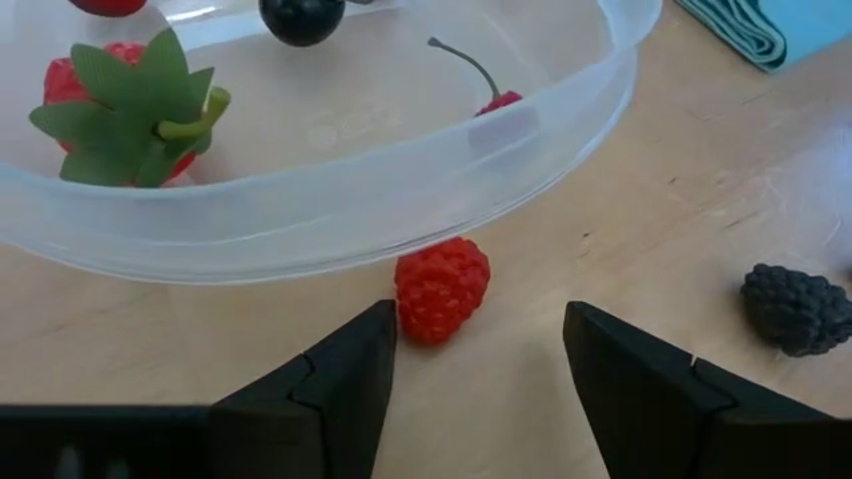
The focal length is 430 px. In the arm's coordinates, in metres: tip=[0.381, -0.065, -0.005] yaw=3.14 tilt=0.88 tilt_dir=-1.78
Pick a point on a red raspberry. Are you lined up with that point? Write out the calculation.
Red raspberry: at (442, 289)
Going straight down, the gripper lands at: (469, 319)
Offset right in the picture ≈ -0.009 m
Offset up in the picture ≈ 0.004 m
Picture right, in the arm's axes = (cos(yaw), sin(yaw)) = (cos(3.14), sin(3.14)) = (-1.000, 0.002)
Picture up, in the arm's axes = (-sin(yaw), cos(yaw)) = (-0.002, -1.000)
Move = offset right * picture right + offset up * picture up = -0.009 * (-1.000, 0.002) + 0.004 * (-0.002, -1.000) = (0.009, -0.004) m
Target = tip + move = (0.381, -0.065) + (0.009, -0.004) = (0.390, -0.069) m
Length of the move = sqrt(0.009^2 + (-0.004)^2) = 0.010 m
Lined up (within 0.02 m)? 0.010 < 0.02, so yes
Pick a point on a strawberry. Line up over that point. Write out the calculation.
Strawberry: at (125, 113)
Going straight down, the gripper lands at: (469, 319)
Offset right in the picture ≈ -0.082 m
Offset up in the picture ≈ 0.033 m
Picture right, in the arm's axes = (cos(yaw), sin(yaw)) = (cos(3.14), sin(3.14)) = (-1.000, 0.002)
Picture up, in the arm's axes = (-sin(yaw), cos(yaw)) = (-0.002, -1.000)
Move = offset right * picture right + offset up * picture up = -0.082 * (-1.000, 0.002) + 0.033 * (-0.002, -1.000) = (0.082, -0.033) m
Target = tip + move = (0.381, -0.065) + (0.082, -0.033) = (0.463, -0.098) m
Length of the move = sqrt(0.082^2 + (-0.033)^2) = 0.088 m
Lined up to begin with (within 0.02 m)? 0.088 >= 0.02, so no
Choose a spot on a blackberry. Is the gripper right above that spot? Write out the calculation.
Blackberry: at (796, 309)
Going straight down, the gripper lands at: (469, 319)
Offset right in the picture ≈ 0.089 m
Offset up in the picture ≈ 0.004 m
Picture right, in the arm's axes = (cos(yaw), sin(yaw)) = (cos(3.14), sin(3.14)) = (-1.000, 0.002)
Picture up, in the arm's axes = (-sin(yaw), cos(yaw)) = (-0.002, -1.000)
Move = offset right * picture right + offset up * picture up = 0.089 * (-1.000, 0.002) + 0.004 * (-0.002, -1.000) = (-0.089, -0.004) m
Target = tip + move = (0.381, -0.065) + (-0.089, -0.004) = (0.292, -0.069) m
Length of the move = sqrt((-0.089)^2 + (-0.004)^2) = 0.089 m
Lined up (within 0.02 m)? 0.089 >= 0.02, so no
